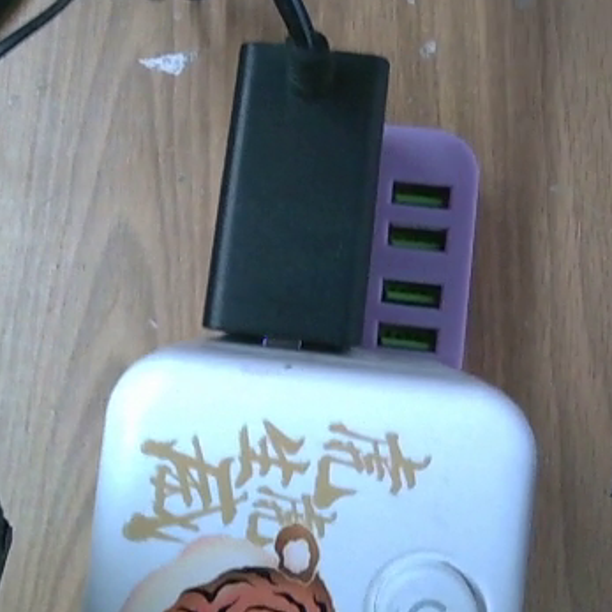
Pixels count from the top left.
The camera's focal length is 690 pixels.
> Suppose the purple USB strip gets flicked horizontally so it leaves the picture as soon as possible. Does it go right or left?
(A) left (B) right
B
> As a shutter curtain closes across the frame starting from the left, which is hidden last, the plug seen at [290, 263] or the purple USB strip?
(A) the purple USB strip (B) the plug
A
